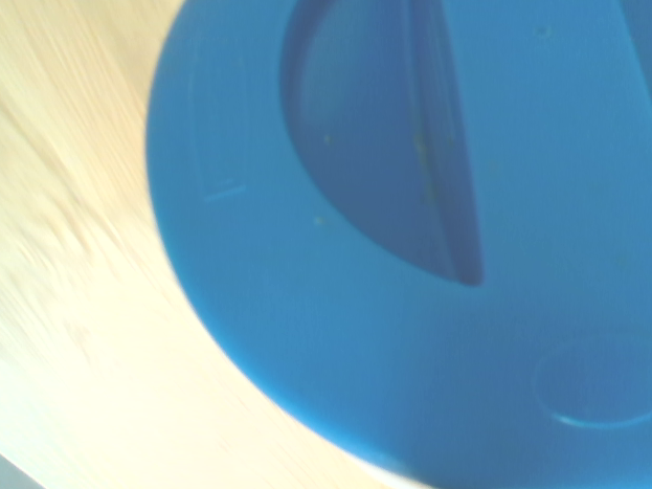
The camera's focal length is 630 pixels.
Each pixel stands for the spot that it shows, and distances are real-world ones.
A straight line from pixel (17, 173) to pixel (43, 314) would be 10.0 cm long.
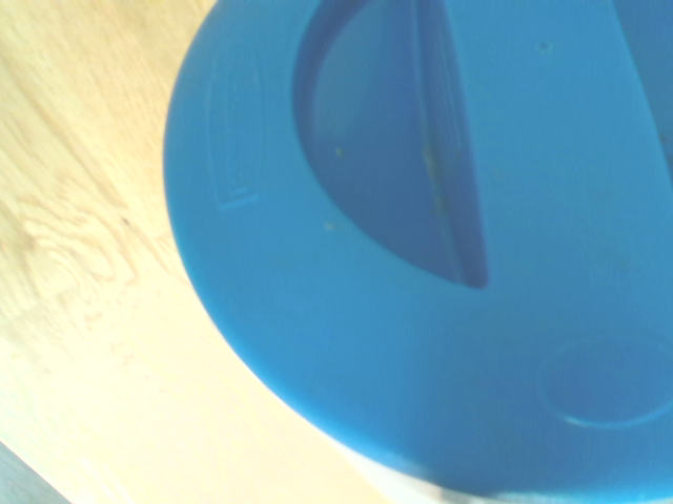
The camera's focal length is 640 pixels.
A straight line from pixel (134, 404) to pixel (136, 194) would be 15.6 cm long.
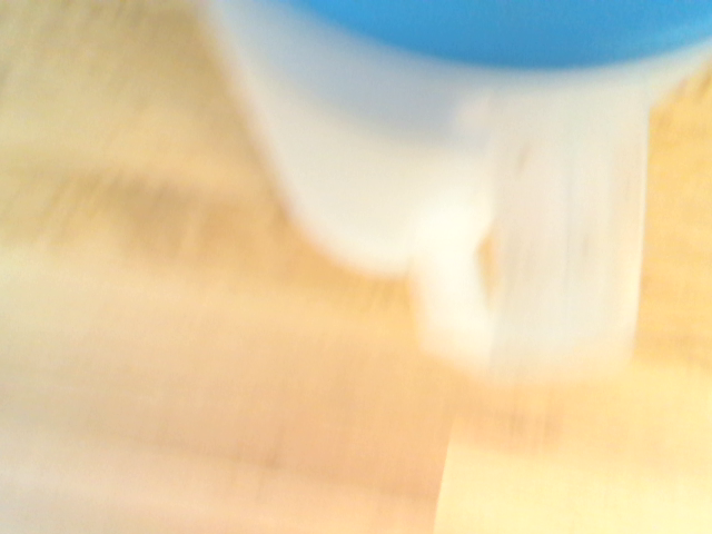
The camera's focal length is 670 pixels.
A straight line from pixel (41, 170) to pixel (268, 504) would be 19.7 cm long.
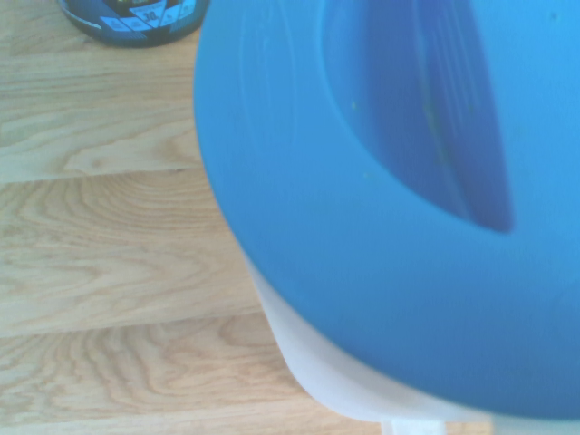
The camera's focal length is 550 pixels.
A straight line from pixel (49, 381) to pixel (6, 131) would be 16.9 cm long.
